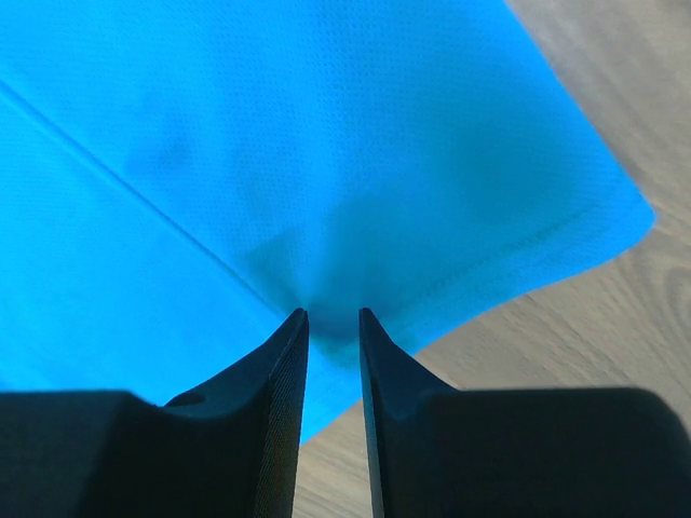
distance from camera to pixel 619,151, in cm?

12.3 cm

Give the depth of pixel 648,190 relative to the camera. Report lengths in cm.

12.9 cm

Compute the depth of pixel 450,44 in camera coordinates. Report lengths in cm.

11.0 cm

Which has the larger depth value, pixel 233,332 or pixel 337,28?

pixel 233,332

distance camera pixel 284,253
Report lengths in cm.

14.9 cm

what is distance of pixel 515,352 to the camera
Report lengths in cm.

16.8 cm

